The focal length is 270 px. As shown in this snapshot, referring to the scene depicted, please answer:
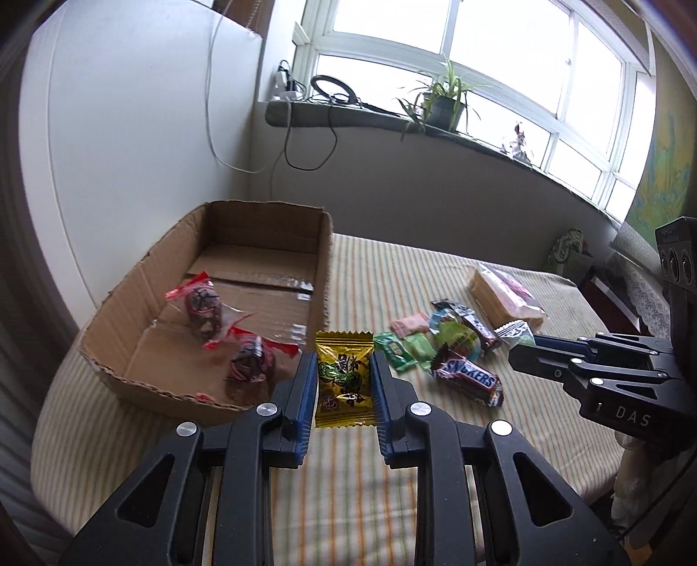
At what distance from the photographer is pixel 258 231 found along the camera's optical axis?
331 mm

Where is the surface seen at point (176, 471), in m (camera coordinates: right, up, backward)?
(-0.042, -0.046, -0.046)

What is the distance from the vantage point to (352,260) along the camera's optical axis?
35.6 cm

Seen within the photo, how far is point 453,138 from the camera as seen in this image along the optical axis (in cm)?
62.8

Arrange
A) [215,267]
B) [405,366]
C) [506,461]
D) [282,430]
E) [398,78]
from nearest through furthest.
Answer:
[506,461]
[282,430]
[405,366]
[215,267]
[398,78]

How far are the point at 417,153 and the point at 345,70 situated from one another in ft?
2.953

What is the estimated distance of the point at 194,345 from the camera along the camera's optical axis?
8.01 inches

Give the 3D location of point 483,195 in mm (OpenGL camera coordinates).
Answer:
(437, 295, -722)

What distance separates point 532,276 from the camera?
16.86 inches

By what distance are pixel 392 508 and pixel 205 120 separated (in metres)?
0.602

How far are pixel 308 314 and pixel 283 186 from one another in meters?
0.578

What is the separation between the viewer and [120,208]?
237 mm

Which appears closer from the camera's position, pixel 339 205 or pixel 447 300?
pixel 447 300

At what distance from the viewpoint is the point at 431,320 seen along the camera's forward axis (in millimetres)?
274

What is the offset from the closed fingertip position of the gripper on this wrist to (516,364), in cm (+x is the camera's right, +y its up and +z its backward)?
(10.8, -1.2, -0.7)

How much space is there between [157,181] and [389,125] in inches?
22.80

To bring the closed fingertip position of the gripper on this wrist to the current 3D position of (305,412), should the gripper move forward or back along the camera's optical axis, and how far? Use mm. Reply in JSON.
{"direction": "back", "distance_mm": 52}

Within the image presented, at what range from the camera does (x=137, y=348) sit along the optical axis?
18.2 cm

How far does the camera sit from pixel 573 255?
70.7cm

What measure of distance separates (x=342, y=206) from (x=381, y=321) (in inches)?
21.91

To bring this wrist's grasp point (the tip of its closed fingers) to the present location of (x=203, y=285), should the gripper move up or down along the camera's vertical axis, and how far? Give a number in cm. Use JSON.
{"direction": "up", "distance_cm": 3.9}

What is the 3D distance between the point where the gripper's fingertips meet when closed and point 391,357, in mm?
118

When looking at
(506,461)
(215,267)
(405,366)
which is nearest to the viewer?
(506,461)

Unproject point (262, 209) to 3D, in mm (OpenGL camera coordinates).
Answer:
(-103, 102, -318)

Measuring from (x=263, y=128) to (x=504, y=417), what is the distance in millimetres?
795

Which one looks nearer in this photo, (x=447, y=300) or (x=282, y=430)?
(x=282, y=430)

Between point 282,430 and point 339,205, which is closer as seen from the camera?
point 282,430
